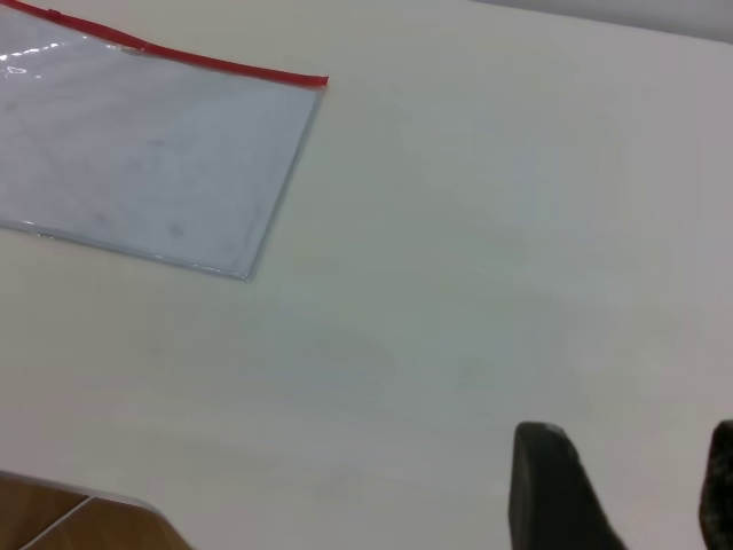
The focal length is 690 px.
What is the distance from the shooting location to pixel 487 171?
1.987 ft

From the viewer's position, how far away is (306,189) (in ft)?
1.940

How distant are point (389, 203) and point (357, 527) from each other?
262mm

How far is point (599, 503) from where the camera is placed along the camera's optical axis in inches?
18.19

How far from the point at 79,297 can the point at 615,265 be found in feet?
1.372

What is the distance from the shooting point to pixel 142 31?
683 millimetres

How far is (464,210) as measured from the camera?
1.914 ft

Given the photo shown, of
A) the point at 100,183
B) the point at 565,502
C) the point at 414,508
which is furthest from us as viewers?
the point at 100,183

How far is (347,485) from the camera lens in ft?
1.537

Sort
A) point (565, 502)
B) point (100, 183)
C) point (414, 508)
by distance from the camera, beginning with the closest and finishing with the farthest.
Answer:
point (565, 502)
point (414, 508)
point (100, 183)

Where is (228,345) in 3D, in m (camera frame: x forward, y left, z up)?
(0.515, 0.097, -0.048)

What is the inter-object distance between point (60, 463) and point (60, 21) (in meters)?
0.439

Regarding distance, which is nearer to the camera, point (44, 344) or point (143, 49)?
point (44, 344)

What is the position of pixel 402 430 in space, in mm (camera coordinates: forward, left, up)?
(488, -30, -105)

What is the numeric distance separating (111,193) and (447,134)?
11.57 inches

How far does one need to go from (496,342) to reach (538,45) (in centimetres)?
33.1

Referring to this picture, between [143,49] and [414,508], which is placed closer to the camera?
[414,508]

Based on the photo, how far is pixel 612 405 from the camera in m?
0.498

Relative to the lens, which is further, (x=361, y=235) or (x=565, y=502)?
(x=361, y=235)

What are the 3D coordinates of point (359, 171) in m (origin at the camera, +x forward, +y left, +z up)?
(0.603, 0.001, 0.095)

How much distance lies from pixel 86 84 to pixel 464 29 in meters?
0.366

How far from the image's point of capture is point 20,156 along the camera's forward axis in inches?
23.67

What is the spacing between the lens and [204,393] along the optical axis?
498mm
